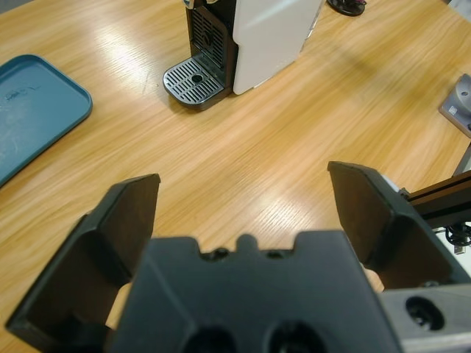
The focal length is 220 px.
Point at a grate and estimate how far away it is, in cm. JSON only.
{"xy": [190, 84], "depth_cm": 35.1}
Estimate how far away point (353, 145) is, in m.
0.40
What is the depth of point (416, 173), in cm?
39.9
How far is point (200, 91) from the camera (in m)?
0.35
